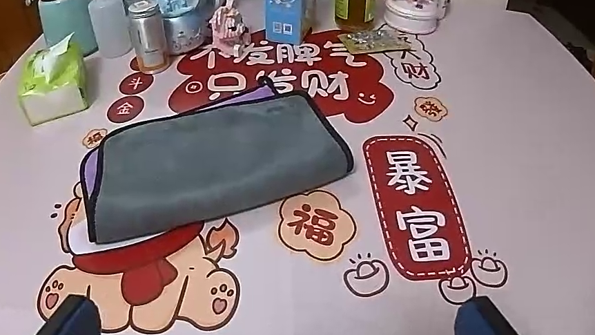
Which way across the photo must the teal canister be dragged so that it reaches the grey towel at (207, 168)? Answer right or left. Right
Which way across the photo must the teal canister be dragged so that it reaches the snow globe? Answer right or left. Right
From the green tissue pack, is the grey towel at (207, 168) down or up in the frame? Down
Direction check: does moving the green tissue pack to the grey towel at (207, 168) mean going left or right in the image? Right
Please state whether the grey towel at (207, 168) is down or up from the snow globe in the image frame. Down
